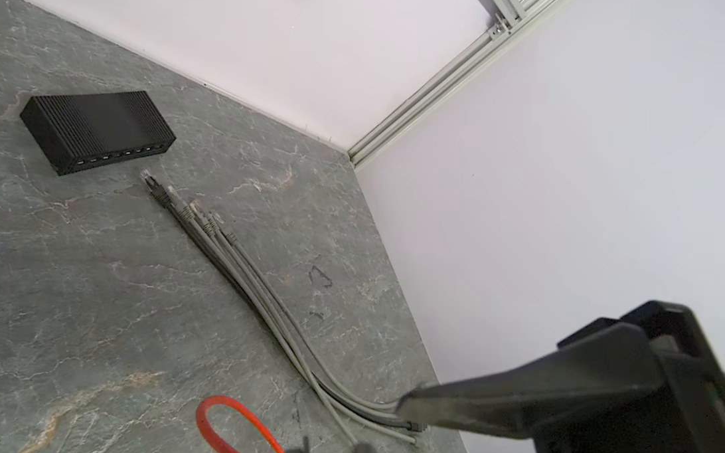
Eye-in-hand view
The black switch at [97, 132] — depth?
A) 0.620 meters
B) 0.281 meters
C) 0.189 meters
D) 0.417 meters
D)
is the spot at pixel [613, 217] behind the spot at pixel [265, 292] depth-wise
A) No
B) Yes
B)
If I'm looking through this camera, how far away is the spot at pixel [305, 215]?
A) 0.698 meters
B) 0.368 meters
A)
